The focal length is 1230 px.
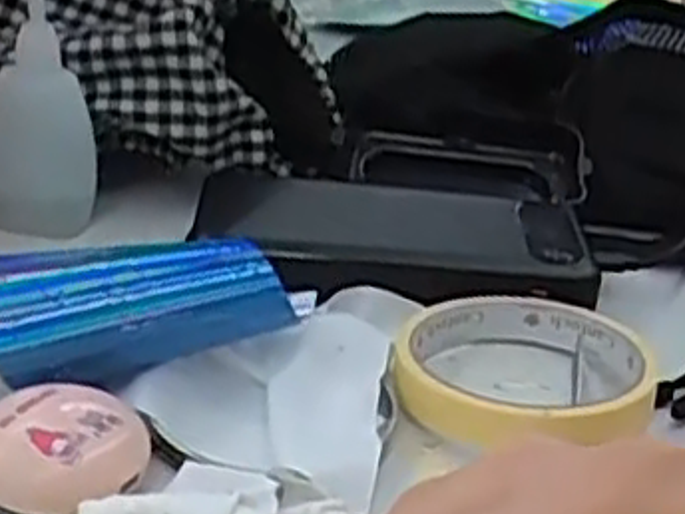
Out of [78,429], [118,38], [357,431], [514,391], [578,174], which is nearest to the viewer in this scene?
[78,429]

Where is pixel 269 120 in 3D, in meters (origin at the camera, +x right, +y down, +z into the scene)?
(-0.031, -0.059, 0.533)

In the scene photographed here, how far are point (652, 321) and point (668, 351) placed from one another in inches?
0.57

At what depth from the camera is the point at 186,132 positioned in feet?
1.660

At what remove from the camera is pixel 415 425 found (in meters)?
0.400

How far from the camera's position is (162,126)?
505 mm

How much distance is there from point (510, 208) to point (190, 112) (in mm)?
138

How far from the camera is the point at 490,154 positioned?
1.872 ft

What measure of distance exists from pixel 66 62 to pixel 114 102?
2.5cm

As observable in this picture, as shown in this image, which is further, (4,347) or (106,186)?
(106,186)

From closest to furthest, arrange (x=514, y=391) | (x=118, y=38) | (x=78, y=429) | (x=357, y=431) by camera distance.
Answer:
1. (x=78, y=429)
2. (x=357, y=431)
3. (x=514, y=391)
4. (x=118, y=38)

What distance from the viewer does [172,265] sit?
0.388 meters

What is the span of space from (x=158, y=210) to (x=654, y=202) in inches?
8.75

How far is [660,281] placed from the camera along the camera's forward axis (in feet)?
1.686

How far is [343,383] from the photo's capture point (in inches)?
16.09

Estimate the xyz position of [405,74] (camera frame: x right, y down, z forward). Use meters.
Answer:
(0.029, -0.084, 0.570)

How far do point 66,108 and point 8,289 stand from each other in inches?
4.97

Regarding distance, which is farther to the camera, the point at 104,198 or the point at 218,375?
the point at 104,198

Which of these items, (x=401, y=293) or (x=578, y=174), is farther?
(x=578, y=174)

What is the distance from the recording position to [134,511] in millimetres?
322

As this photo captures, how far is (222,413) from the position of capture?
1.296 ft

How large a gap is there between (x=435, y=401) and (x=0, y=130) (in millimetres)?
213

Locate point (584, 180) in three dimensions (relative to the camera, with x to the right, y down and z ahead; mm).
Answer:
(107, -34, 542)
